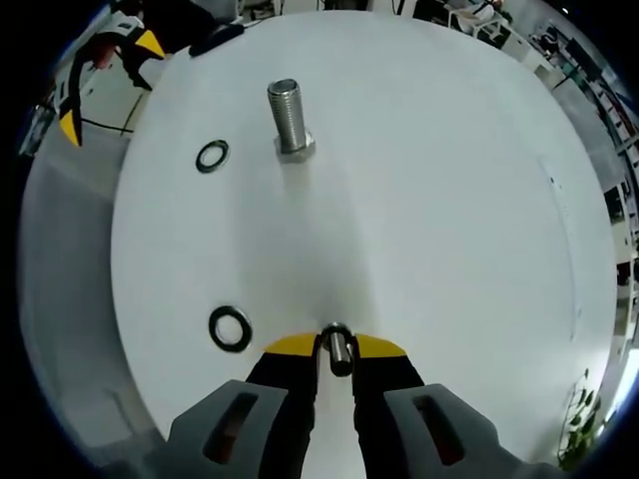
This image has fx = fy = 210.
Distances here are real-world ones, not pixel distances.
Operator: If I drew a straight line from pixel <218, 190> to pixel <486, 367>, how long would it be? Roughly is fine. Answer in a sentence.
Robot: I get 28 centimetres.
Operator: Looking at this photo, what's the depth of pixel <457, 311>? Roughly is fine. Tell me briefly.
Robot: Approximately 13 centimetres.
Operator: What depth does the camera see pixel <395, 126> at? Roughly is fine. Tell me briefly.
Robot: Maybe 16 centimetres.
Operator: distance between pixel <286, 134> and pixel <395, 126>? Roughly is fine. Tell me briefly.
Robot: Roughly 10 centimetres in a straight line.
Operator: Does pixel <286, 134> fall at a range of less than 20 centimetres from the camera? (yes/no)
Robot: yes
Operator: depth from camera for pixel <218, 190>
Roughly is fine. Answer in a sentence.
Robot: It's about 15 centimetres away.
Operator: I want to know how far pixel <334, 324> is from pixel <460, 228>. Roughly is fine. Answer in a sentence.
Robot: I'd say 12 centimetres.
